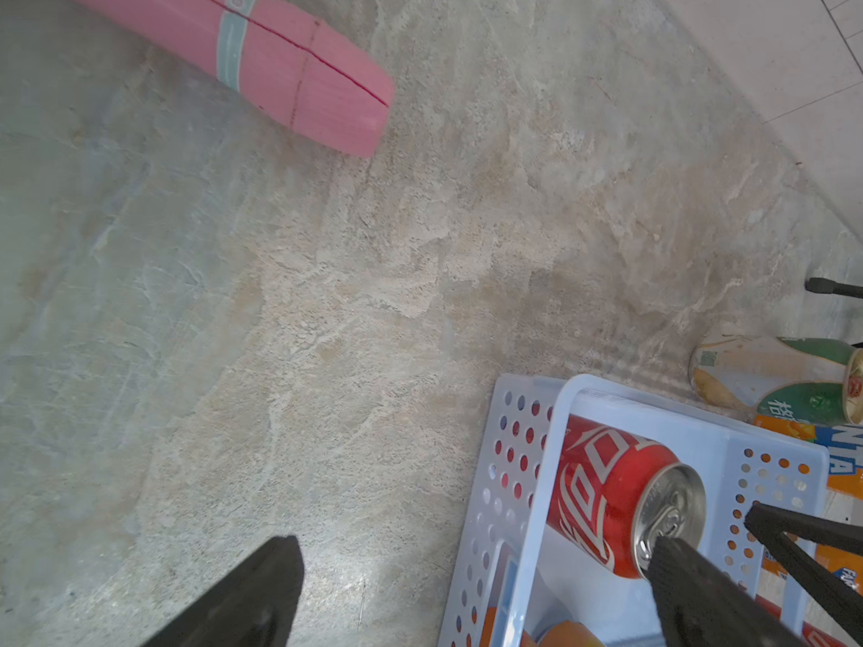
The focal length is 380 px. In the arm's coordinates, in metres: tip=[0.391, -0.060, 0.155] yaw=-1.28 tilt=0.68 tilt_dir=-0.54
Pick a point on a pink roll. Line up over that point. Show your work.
Pink roll: pixel (241, 33)
Going straight down, the gripper lands at: (352, 423)
Offset right in the picture ≈ -0.049 m
Offset up in the picture ≈ 0.160 m
Picture right, in the arm's axes = (cos(yaw), sin(yaw)) = (cos(-1.28), sin(-1.28)) = (0.287, -0.958)
Picture up, in the arm's axes = (-sin(yaw), cos(yaw)) = (0.958, 0.287)
Move = offset right × picture right + offset up × picture up = -0.049 × (0.287, -0.958) + 0.160 × (0.958, 0.287) = (0.139, 0.093) m
Target = tip + move = (0.391, -0.060) + (0.139, 0.093) = (0.530, 0.033) m
Length of the move = √(0.139² + 0.093²) = 0.167 m
Lined up before the move (within 0.02 m)? 0.167 ≥ 0.02, so no
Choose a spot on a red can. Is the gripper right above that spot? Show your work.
Red can: pixel (626, 494)
Going straight down, the gripper lands at: (352, 423)
Offset right in the picture ≈ 0.095 m
Offset up in the picture ≈ -0.018 m
Picture right, in the arm's axes = (cos(yaw), sin(yaw)) = (cos(-1.28), sin(-1.28)) = (0.287, -0.958)
Picture up, in the arm's axes = (-sin(yaw), cos(yaw)) = (0.958, 0.287)
Move = offset right × picture right + offset up × picture up = 0.095 × (0.287, -0.958) + (-0.018) × (0.958, 0.287) = (0.010, -0.096) m
Target = tip + move = (0.391, -0.060) + (0.010, -0.096) = (0.401, -0.156) m
Length of the move = √(0.010² + (-0.096)²) = 0.097 m
Lined up (within 0.02 m)? 0.097 ≥ 0.02, so no
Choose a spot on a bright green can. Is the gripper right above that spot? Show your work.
Bright green can: pixel (804, 381)
Going straight down, the gripper lands at: (352, 423)
Offset right in the picture ≈ 0.304 m
Offset up in the picture ≈ 0.012 m
Picture right, in the arm's axes = (cos(yaw), sin(yaw)) = (cos(-1.28), sin(-1.28)) = (0.287, -0.958)
Picture up, in the arm's axes = (-sin(yaw), cos(yaw)) = (0.958, 0.287)
Move = offset right × picture right + offset up × picture up = 0.304 × (0.287, -0.958) + 0.012 × (0.958, 0.287) = (0.099, -0.288) m
Target = tip + move = (0.391, -0.060) + (0.099, -0.288) = (0.490, -0.348) m
Length of the move = √(0.099² + (-0.288)²) = 0.305 m
Lined up (within 0.02 m)? 0.305 ≥ 0.02, so no
